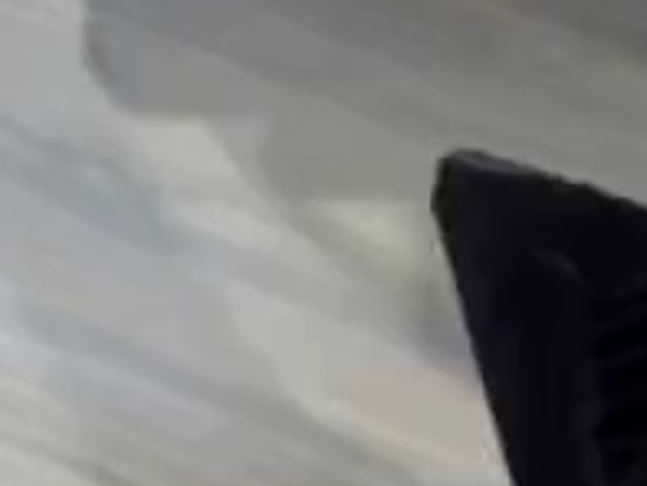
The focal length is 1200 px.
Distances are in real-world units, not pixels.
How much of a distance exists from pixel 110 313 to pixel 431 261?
0.352 ft

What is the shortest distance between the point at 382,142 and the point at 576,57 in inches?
2.41

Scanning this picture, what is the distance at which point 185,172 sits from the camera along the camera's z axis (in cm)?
38.0

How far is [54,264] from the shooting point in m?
0.397

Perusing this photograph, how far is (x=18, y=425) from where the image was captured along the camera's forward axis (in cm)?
42.3

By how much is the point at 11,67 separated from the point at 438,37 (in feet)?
0.437

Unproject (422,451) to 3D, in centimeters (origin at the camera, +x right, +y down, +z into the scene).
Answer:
(3.1, 6.7, 41.3)

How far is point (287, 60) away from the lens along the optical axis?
363 millimetres

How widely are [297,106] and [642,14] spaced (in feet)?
0.334

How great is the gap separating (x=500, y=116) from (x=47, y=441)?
19.4 centimetres

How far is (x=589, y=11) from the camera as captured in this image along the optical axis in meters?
0.350

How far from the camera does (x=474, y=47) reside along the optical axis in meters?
0.357

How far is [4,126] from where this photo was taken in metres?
0.379

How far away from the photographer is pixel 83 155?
0.381 m

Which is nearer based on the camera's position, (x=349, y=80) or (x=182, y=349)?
(x=349, y=80)

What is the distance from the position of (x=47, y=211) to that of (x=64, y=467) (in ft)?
0.319

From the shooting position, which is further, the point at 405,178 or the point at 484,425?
the point at 484,425

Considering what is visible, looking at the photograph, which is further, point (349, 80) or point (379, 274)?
point (379, 274)

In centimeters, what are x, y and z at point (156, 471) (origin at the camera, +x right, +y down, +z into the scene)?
(-5.9, 7.9, 42.5)

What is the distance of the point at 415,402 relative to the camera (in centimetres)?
40.6

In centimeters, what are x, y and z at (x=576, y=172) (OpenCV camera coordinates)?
(7.4, -2.2, 37.0)
